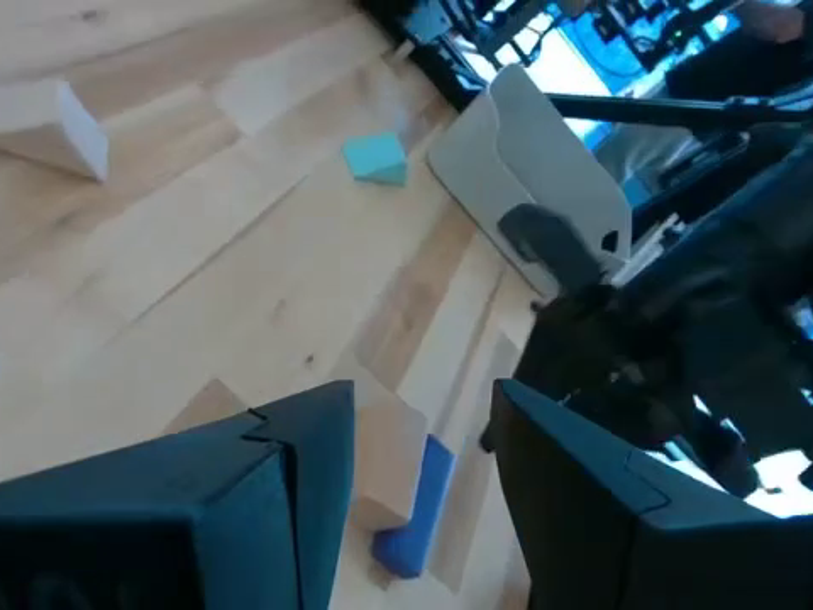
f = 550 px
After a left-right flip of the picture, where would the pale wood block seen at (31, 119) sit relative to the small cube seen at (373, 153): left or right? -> Right.
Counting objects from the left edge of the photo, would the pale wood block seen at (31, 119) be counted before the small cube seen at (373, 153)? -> Yes.
